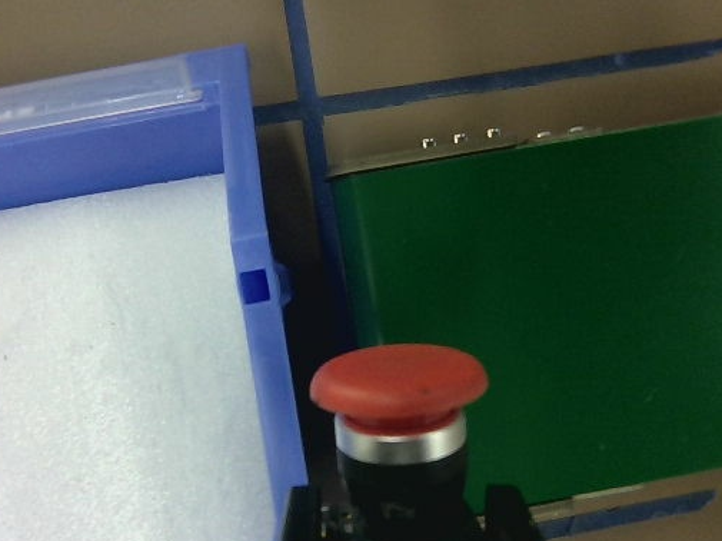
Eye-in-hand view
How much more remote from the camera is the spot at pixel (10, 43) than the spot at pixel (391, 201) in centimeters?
Approximately 5.5 cm

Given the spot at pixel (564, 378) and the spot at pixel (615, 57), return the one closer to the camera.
The spot at pixel (564, 378)

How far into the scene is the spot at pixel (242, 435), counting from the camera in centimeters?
Approximately 30.9 cm

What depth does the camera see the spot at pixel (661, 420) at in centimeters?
Approximately 27.6 cm

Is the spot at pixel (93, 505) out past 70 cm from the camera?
Nope

